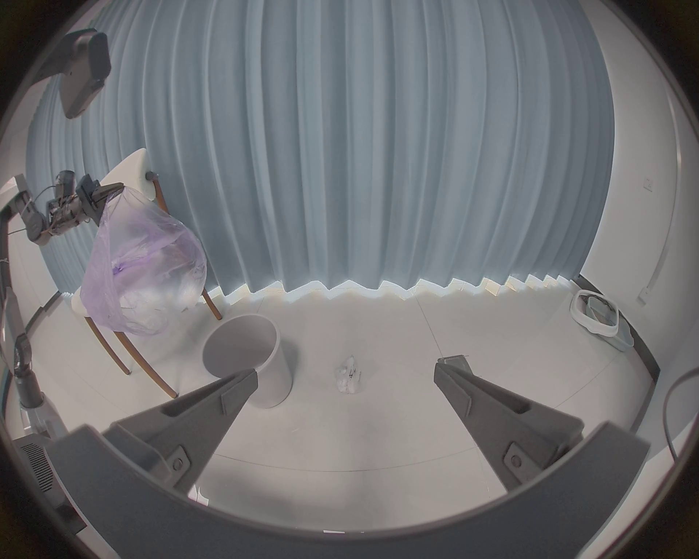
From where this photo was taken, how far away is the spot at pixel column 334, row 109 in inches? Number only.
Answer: 20
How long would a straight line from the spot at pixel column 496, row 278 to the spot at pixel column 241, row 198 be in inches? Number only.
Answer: 51
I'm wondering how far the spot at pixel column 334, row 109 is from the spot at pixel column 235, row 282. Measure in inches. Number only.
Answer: 35
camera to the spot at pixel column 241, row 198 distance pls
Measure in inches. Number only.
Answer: 26
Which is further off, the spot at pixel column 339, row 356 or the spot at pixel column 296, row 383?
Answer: spot at pixel column 339, row 356
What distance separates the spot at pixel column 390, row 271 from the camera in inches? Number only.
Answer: 35
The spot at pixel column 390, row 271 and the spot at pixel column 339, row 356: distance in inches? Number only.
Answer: 18
